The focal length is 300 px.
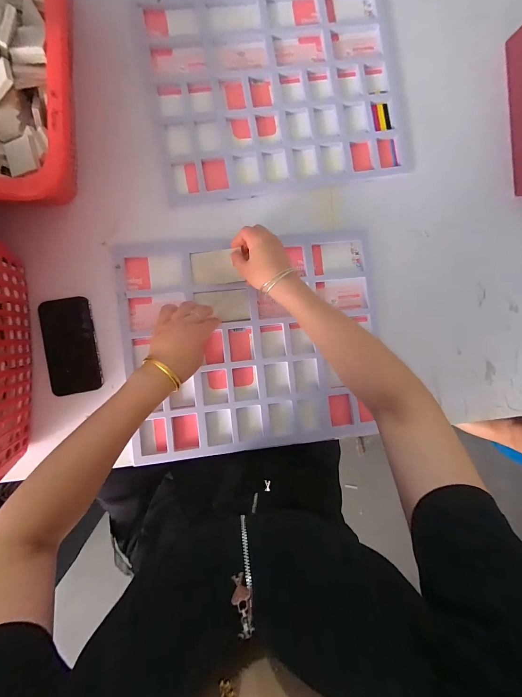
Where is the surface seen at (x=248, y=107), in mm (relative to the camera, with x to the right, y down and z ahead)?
(-21, -412, 481)

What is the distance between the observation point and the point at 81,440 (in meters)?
0.332

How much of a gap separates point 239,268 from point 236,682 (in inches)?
15.75

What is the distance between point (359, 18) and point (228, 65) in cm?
25.5

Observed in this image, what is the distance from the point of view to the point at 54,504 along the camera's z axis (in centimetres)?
30.7

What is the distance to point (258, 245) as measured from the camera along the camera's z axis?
41.0cm

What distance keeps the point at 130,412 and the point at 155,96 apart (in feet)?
1.661

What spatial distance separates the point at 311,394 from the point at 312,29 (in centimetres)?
63.5

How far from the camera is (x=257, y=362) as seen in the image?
19.60 inches

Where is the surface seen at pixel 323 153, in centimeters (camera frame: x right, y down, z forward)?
(10.8, -34.0, 49.9)

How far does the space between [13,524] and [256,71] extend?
70.6cm

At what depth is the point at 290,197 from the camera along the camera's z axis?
497 mm

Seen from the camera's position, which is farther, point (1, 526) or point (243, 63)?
point (243, 63)

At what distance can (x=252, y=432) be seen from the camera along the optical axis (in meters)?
0.496

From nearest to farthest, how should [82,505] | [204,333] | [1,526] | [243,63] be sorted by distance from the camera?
[1,526], [82,505], [204,333], [243,63]

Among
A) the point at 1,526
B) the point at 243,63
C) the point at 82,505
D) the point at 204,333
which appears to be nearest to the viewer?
the point at 1,526

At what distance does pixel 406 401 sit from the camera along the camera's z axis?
33.1 centimetres

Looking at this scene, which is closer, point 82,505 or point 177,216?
point 82,505

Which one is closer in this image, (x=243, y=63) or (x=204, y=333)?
(x=204, y=333)

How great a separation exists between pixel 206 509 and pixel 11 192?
1.535ft

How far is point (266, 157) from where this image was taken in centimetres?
48.8

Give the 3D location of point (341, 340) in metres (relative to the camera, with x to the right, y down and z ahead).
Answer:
(0.099, -0.012, 0.369)

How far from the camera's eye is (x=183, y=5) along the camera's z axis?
1.488ft
